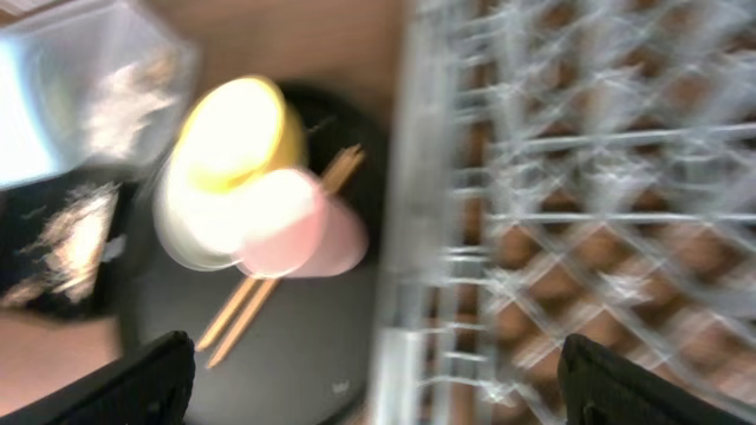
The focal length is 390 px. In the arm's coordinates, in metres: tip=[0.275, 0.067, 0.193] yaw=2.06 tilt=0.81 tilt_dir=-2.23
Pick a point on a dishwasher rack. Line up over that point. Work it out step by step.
Dishwasher rack: pixel (575, 122)
Where the gripper would land: (487, 337)
Gap right in the image: about 0.074 m
Gap up in the image: about 0.147 m
Image right, in the arm's axes = (cos(yaw), sin(yaw)) = (cos(2.06), sin(2.06)) = (-0.470, 0.883)
Image up, in the arm's axes = (-sin(yaw), cos(yaw)) = (-0.883, -0.470)
Move = gap right * image right + gap up * image up = 0.074 * (-0.470, 0.883) + 0.147 * (-0.883, -0.470) = (-0.165, -0.004) m
Target = tip + move = (0.275, 0.067) + (-0.165, -0.004) = (0.110, 0.063) m
Length of the move = sqrt((-0.165)^2 + (-0.004)^2) = 0.165 m
Lined up before moving (within 0.02 m)? 0.165 >= 0.02, so no
